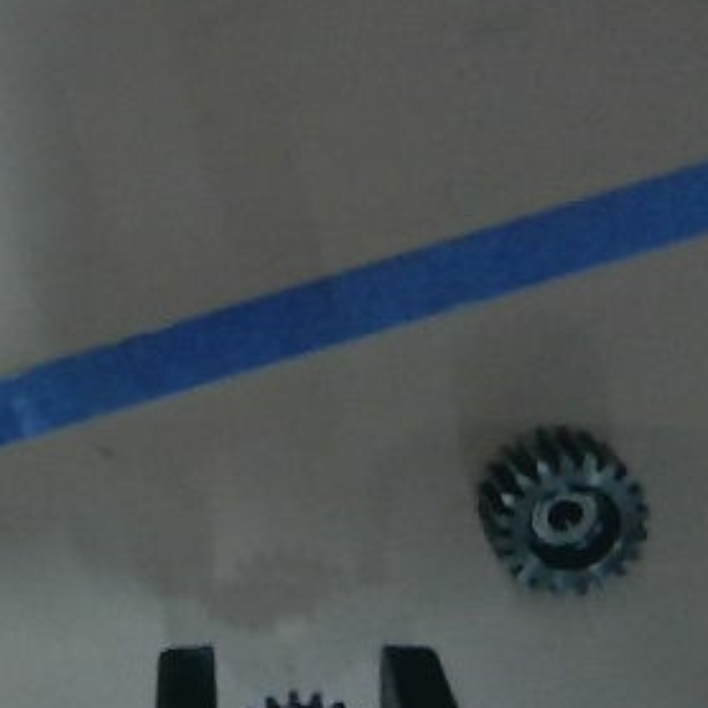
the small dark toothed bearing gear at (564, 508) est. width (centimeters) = 2.1
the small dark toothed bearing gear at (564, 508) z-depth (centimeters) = 16.7
